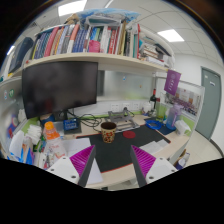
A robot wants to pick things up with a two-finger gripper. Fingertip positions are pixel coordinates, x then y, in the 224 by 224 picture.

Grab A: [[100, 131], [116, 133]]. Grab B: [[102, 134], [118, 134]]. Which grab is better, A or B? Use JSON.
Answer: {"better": "A", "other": "slips"}

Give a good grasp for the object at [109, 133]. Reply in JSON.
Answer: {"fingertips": [[100, 132], [116, 134]]}

